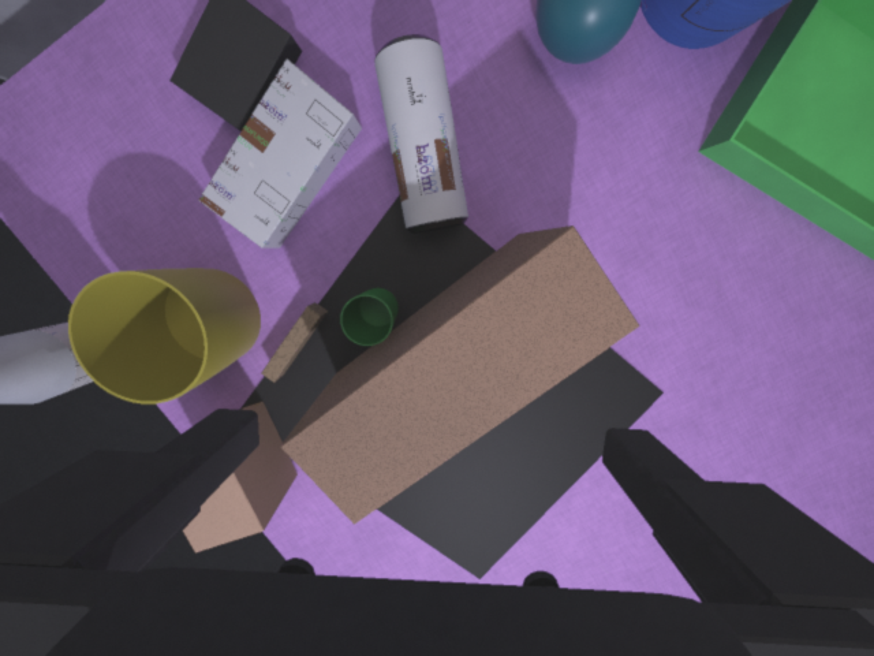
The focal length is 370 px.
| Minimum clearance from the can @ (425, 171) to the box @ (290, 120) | 2.3 cm |
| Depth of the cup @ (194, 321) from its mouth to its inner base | 9.1 cm |
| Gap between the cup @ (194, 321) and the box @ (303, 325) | 2.4 cm |
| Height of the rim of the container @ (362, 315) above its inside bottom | 6.2 cm |
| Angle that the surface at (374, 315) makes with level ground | 1° |
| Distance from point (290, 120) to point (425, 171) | 11.3 cm |
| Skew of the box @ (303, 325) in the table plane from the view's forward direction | 39° |
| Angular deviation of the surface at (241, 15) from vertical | 90° |
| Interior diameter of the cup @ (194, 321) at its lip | 9.4 cm |
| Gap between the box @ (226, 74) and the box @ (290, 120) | 0.8 cm |
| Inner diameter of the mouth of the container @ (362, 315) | 3.9 cm |
